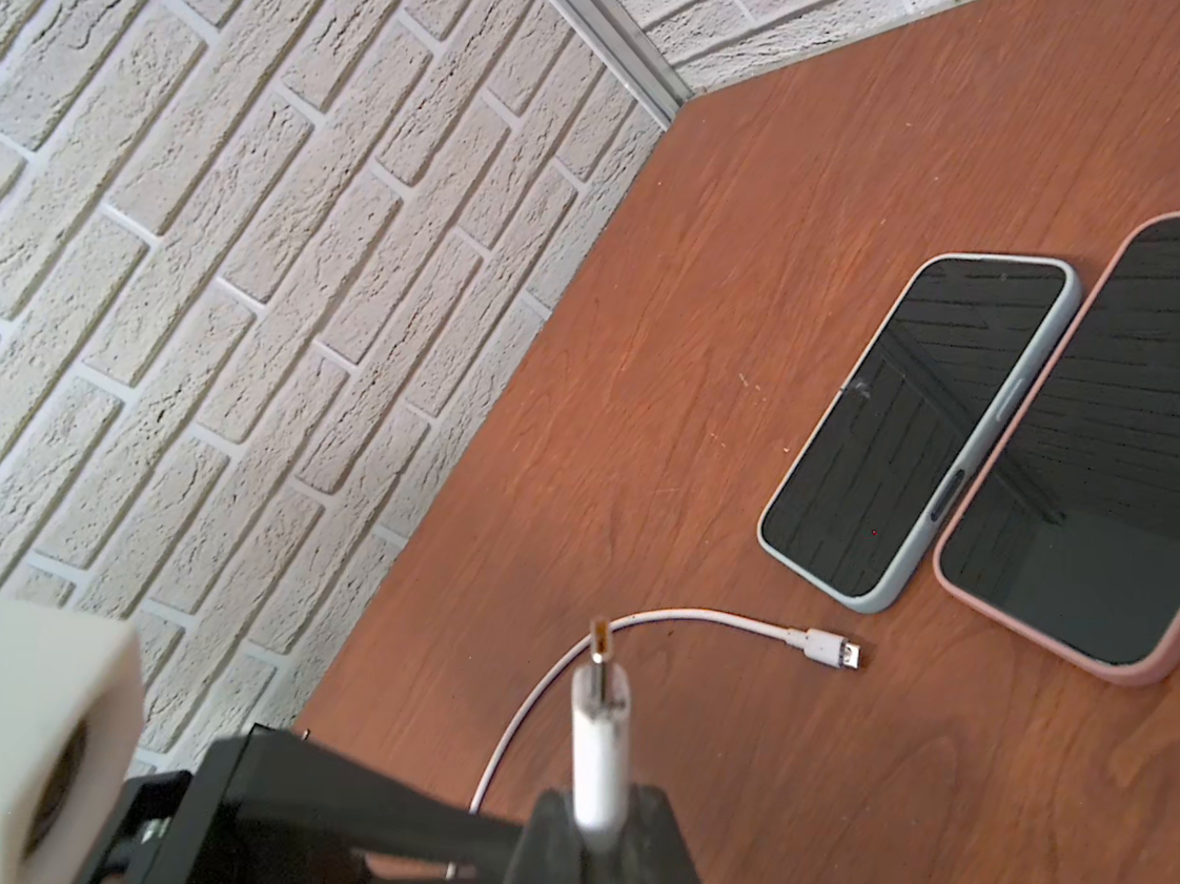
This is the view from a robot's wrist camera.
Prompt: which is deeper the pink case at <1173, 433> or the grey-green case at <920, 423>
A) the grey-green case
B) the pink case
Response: A)

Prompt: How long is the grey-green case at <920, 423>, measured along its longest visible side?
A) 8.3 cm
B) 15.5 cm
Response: B)

